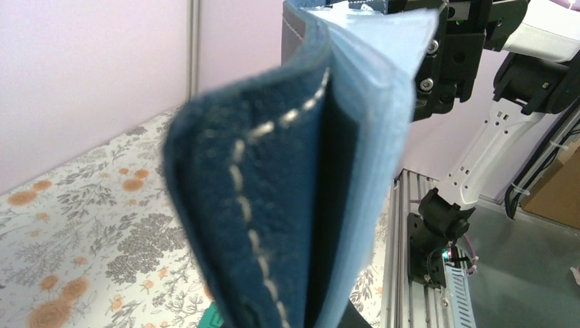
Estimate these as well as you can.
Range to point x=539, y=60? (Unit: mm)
Approximately 400 millimeters.

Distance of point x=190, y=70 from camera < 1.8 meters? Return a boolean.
True

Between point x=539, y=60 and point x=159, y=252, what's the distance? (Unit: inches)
I'd say 25.4 inches.

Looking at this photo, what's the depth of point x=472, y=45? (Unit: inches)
Looks like 6.8 inches.

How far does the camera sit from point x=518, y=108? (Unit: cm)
The camera is 43.9 centimeters from point x=518, y=108.

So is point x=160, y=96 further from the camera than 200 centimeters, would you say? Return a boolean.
False

